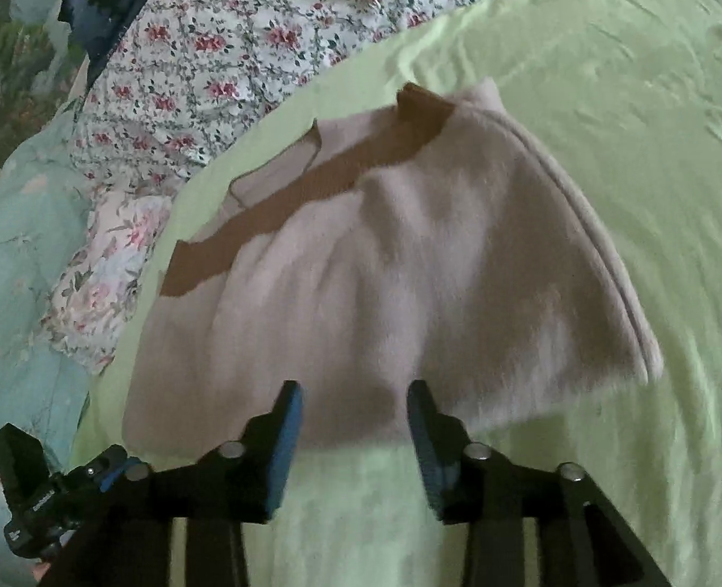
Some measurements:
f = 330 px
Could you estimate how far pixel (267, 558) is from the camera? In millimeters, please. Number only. 139
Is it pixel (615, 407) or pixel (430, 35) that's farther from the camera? pixel (430, 35)
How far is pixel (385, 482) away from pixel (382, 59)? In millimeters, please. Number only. 460
